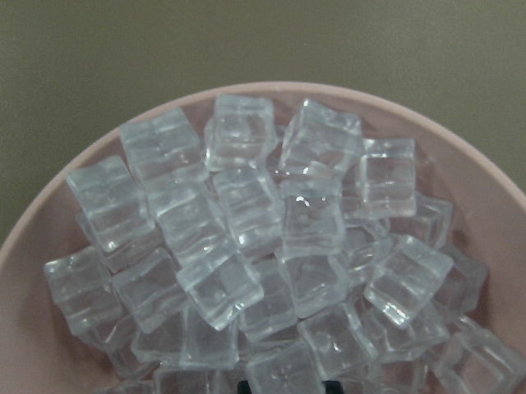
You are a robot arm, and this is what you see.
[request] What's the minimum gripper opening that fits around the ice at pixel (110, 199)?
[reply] Around 0.8 in
